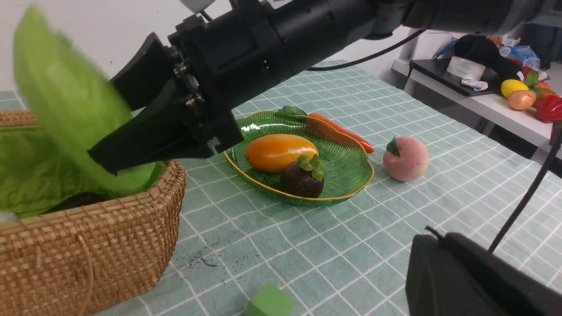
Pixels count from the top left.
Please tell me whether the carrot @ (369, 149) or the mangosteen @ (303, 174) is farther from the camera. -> the carrot
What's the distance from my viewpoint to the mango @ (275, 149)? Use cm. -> 58.8 cm
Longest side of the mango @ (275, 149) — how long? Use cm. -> 9.6 cm
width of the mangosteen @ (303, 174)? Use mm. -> 61 mm
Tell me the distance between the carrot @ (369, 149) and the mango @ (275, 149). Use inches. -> 8.6 in
